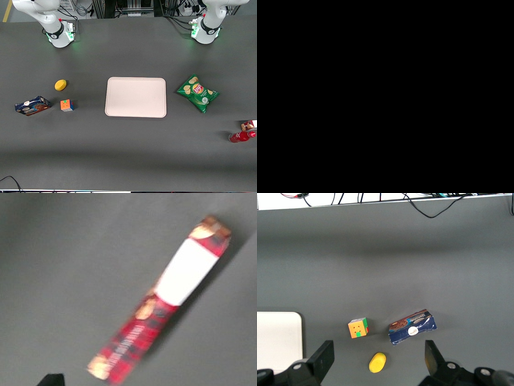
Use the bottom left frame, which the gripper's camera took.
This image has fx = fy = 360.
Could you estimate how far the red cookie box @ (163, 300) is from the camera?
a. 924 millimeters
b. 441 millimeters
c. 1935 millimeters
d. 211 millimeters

b.

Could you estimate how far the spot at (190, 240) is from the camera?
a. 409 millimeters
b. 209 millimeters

a.

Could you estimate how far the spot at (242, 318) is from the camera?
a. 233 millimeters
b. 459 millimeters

b.

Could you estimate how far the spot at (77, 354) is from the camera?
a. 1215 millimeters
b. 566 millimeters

b.

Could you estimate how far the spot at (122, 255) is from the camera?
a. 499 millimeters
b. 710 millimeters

a.

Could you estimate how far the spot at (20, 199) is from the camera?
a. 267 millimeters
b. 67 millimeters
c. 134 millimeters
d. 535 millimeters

d.

